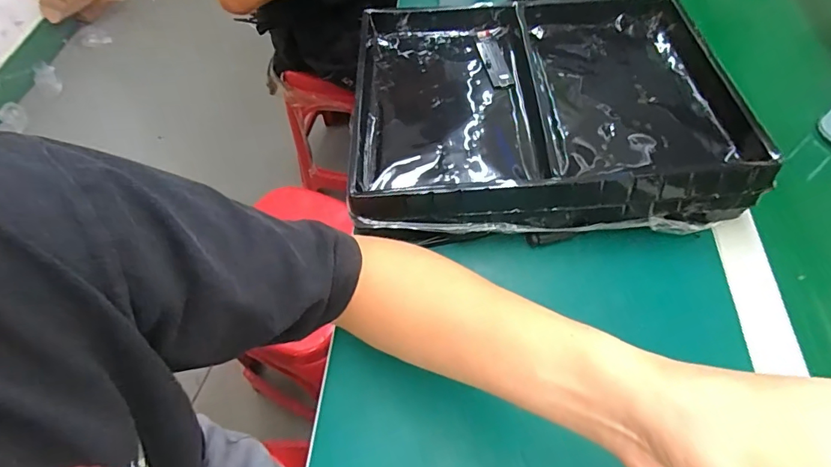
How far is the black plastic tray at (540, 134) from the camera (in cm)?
49.7
